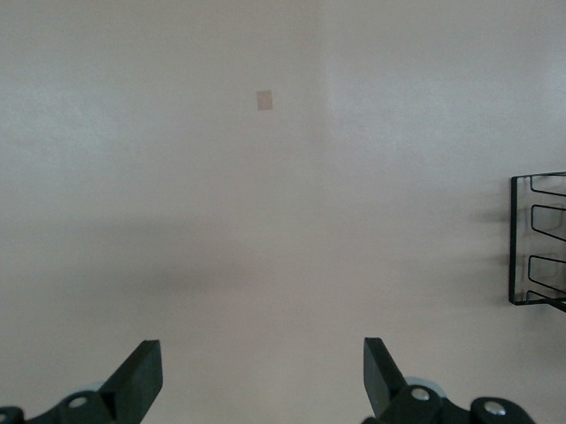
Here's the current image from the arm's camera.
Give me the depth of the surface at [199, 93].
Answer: 54.1cm
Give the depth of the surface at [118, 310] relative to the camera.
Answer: 59.2cm
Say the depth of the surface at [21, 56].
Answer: 52.8cm
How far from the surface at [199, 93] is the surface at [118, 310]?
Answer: 39.4cm
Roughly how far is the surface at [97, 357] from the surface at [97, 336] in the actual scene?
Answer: 3.9cm
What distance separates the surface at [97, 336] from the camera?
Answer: 59.9cm
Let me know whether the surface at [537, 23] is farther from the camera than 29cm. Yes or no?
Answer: yes
